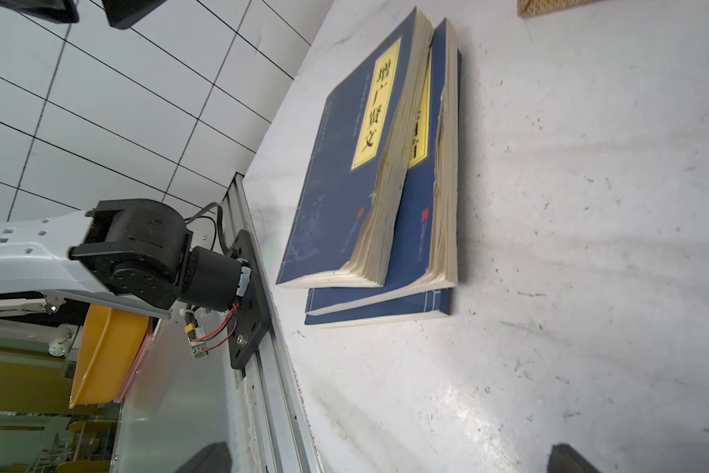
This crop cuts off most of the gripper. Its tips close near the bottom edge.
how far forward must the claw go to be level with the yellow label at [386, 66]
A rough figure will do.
That'd be 22 cm.
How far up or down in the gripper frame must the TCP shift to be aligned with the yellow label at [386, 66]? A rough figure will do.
It's 11 cm up.
